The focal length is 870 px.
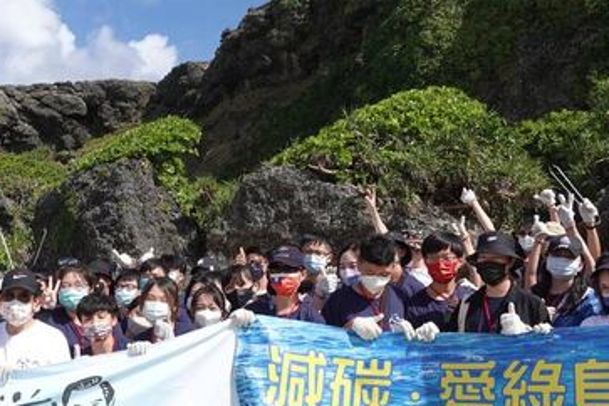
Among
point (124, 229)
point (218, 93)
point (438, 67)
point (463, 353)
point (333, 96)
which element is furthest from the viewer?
point (218, 93)

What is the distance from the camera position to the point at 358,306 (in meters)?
5.55

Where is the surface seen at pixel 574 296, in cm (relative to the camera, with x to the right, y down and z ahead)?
(179, 62, 596)

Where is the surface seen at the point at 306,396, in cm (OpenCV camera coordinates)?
(1, 114, 512)

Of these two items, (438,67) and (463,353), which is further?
(438,67)

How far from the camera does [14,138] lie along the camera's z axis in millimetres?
35404

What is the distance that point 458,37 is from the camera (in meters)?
19.7

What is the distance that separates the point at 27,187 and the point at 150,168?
8.82m

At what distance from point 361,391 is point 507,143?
975cm

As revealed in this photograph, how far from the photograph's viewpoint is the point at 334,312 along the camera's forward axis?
560 cm

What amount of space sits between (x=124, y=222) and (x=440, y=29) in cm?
884

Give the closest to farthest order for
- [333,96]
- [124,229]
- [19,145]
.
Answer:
[124,229]
[333,96]
[19,145]

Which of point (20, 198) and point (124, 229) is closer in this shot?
point (124, 229)

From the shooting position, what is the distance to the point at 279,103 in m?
25.1

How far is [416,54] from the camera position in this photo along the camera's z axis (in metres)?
20.0

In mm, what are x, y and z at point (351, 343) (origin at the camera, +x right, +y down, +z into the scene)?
(277, 839, 5245)

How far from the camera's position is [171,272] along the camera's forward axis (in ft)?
31.2

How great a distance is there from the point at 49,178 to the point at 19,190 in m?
2.77

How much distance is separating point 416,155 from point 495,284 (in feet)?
27.0

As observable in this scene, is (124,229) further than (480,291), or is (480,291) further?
(124,229)

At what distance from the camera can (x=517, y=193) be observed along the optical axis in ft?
43.0

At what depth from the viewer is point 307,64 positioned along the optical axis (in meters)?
25.4

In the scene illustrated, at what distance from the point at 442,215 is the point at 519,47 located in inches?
273
